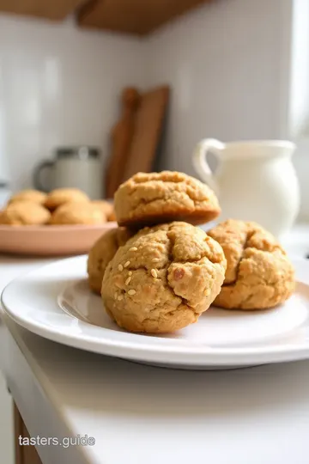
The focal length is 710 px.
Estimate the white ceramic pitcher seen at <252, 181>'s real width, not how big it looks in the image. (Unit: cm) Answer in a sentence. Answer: The white ceramic pitcher seen at <252, 181> has a width of 12.8 cm.
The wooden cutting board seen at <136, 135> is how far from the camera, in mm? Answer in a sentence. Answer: Seen from the camera, the wooden cutting board seen at <136, 135> lies at a depth of 1304 mm.
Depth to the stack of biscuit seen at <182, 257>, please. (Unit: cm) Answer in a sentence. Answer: Relative to the camera, the stack of biscuit seen at <182, 257> sits at a depth of 49.1 cm.
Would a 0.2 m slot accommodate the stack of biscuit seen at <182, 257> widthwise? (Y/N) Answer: Y.
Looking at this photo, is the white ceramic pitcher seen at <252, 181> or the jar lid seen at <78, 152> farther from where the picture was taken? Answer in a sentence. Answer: Of the white ceramic pitcher seen at <252, 181> and the jar lid seen at <78, 152>, the one sitting further away is the jar lid.
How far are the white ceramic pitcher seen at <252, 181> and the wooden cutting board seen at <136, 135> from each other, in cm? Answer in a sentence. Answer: The white ceramic pitcher seen at <252, 181> and the wooden cutting board seen at <136, 135> are 57.8 cm apart.
